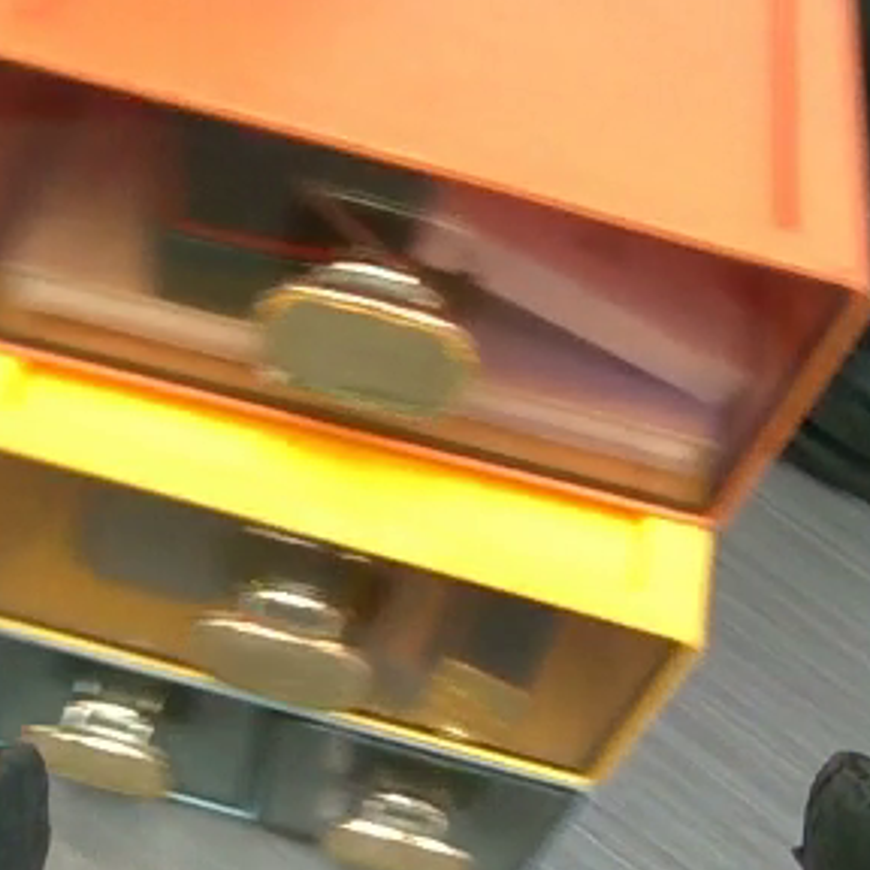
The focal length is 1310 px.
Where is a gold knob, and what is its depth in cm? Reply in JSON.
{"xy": [388, 844], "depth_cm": 33.8}
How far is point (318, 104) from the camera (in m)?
0.216
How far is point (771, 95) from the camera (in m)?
0.250
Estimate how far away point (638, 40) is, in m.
0.250
